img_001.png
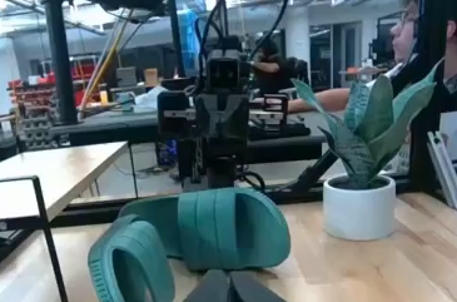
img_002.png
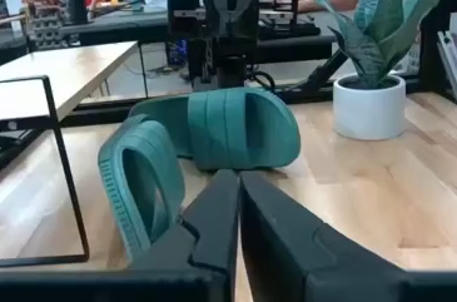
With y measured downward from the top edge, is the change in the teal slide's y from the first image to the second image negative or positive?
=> negative
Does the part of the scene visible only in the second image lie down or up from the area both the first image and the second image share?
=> down
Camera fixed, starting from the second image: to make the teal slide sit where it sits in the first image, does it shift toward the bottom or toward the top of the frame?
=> toward the bottom
